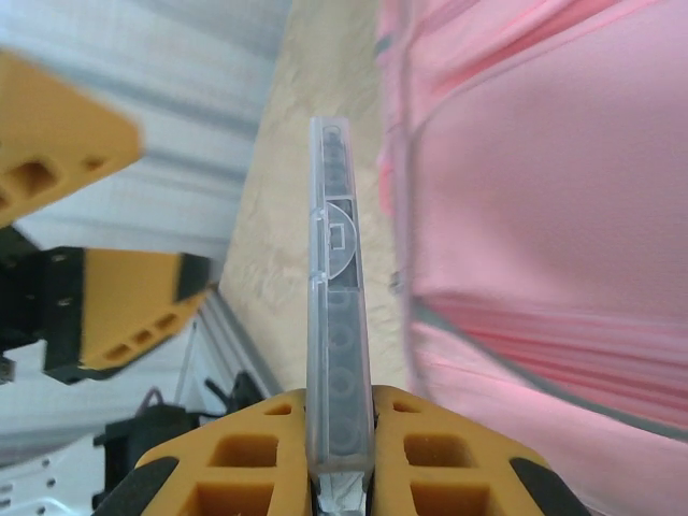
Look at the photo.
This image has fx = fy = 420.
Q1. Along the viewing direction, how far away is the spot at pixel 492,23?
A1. 6.5 in

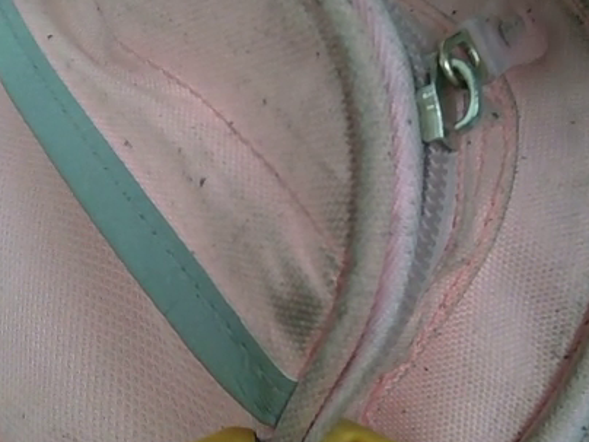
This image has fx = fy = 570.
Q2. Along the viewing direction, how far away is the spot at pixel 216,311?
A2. 4.0 in

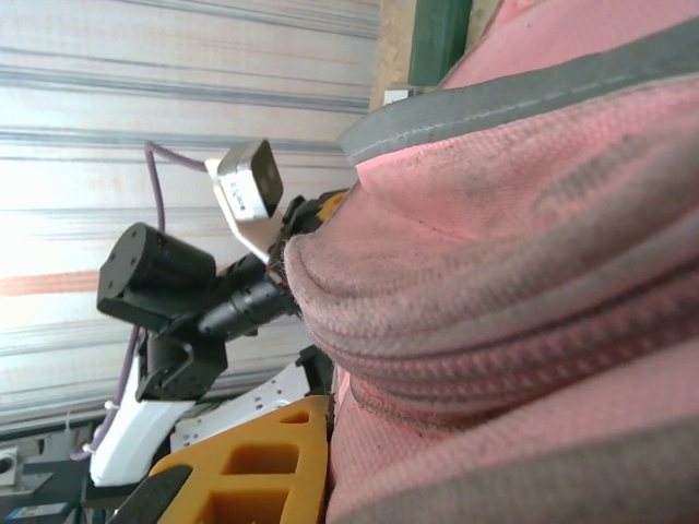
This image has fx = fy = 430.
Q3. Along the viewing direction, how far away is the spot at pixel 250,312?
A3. 11.7 in

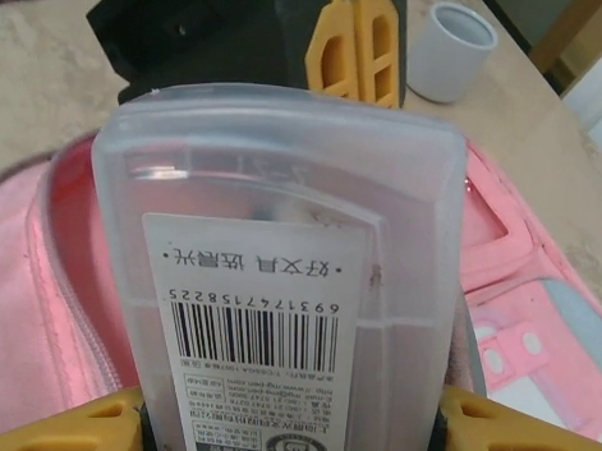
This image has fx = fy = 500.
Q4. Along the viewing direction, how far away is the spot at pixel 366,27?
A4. 4.3 in

